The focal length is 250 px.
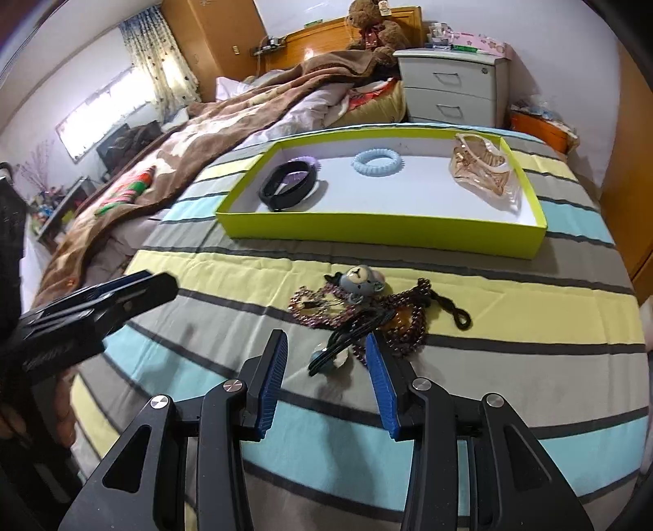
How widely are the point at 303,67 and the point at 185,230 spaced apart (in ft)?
3.915

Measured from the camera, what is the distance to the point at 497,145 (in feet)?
0.654

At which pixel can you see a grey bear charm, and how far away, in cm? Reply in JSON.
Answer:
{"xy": [361, 281], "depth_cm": 14.0}

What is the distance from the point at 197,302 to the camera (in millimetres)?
203

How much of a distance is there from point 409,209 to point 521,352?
144 mm

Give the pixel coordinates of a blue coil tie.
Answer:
(376,161)

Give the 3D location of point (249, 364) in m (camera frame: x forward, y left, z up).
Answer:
(0.091, 0.029, -0.035)

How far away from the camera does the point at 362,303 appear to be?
0.468ft

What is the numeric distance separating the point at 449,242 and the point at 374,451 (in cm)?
14.1

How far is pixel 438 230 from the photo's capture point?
0.154m

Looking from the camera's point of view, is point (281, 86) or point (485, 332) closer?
point (485, 332)

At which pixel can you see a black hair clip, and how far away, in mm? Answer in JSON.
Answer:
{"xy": [347, 339], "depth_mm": 125}

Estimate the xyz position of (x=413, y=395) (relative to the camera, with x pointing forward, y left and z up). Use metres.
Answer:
(0.074, -0.030, -0.040)

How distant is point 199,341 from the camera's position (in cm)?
17.7

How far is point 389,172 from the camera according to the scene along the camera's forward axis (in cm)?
23.6

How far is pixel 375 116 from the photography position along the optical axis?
81.5 centimetres

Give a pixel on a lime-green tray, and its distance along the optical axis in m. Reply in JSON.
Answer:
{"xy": [367, 235], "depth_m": 0.181}

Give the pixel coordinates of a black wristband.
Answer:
(287,186)

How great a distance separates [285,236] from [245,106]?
1232 mm

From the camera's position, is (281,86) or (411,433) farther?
(281,86)

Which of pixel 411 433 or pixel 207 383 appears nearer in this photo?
pixel 411 433

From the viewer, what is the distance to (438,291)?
0.496ft
